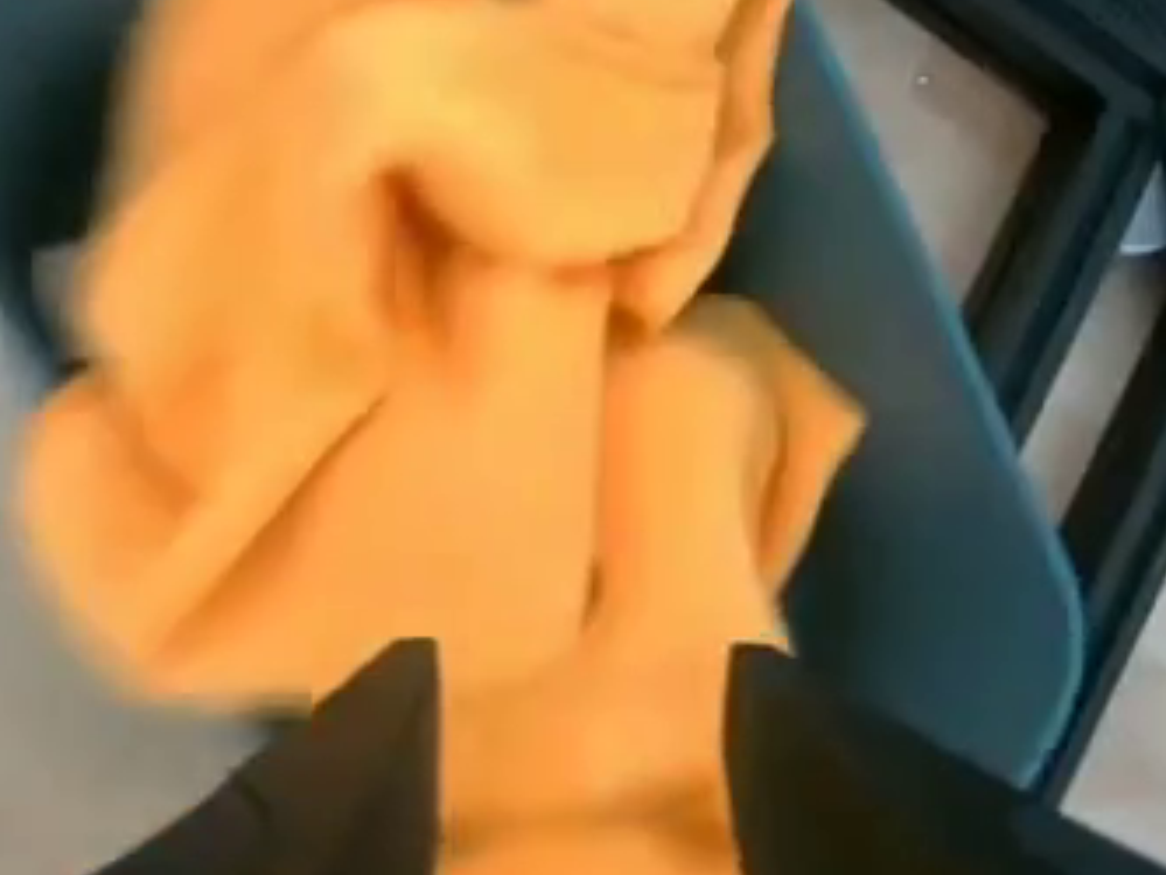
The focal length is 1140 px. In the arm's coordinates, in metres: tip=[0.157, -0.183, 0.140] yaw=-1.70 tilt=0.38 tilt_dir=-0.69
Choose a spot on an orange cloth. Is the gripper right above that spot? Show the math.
Orange cloth: at (407, 453)
Going straight down, the gripper lands at: (462, 593)
Offset right in the picture ≈ -0.008 m
Offset up in the picture ≈ 0.022 m
Picture right, in the arm's axes = (cos(yaw), sin(yaw)) = (cos(-1.70), sin(-1.70)) = (-0.129, -0.992)
Picture up, in the arm's axes = (-sin(yaw), cos(yaw)) = (0.992, -0.129)
Move = offset right * picture right + offset up * picture up = -0.008 * (-0.129, -0.992) + 0.022 * (0.992, -0.129) = (0.023, 0.005) m
Target = tip + move = (0.157, -0.183) + (0.023, 0.005) = (0.180, -0.178) m
Length of the move = sqrt(0.023^2 + 0.005^2) = 0.024 m
Lined up (within 0.02 m)? 0.024 >= 0.02, so no
